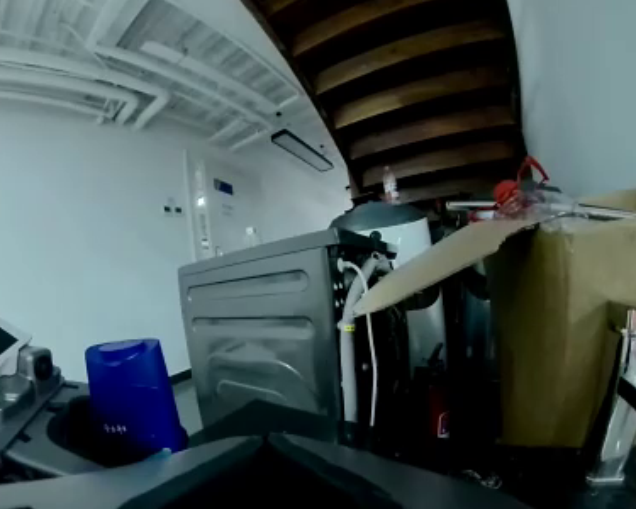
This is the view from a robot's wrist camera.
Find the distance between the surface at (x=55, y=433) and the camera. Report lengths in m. around 0.08 metres
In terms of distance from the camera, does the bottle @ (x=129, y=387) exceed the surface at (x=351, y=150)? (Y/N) N
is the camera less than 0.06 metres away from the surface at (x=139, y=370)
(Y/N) N
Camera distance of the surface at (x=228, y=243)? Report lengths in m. around 2.56 metres
